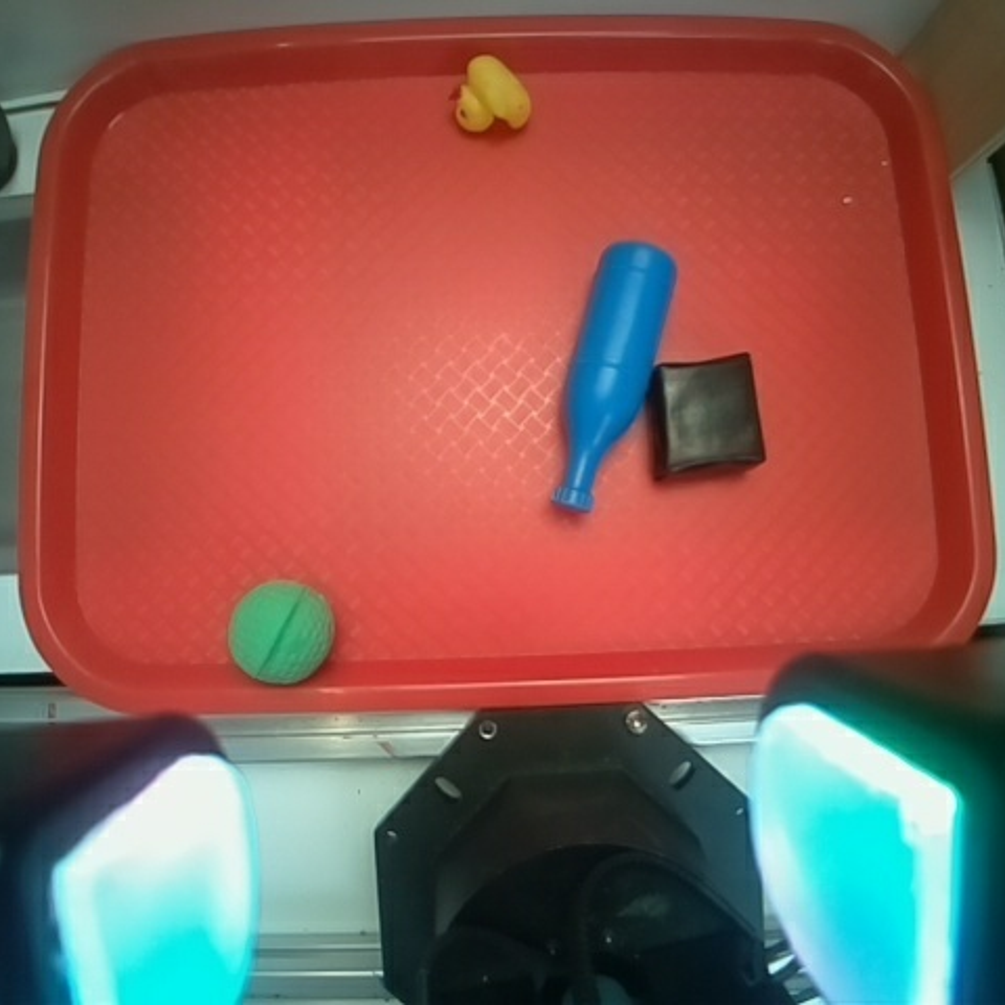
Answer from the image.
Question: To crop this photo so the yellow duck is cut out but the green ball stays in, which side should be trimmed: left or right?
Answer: right

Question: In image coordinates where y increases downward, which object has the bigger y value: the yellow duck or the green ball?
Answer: the green ball

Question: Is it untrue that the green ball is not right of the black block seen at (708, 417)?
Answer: no

